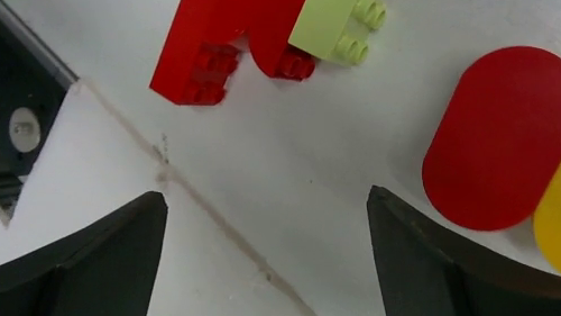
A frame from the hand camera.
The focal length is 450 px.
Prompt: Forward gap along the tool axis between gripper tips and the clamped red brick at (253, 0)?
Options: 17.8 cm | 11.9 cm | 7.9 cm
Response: 7.9 cm

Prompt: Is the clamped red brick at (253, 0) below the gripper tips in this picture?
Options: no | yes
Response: no

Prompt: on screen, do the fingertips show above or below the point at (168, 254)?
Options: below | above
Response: above

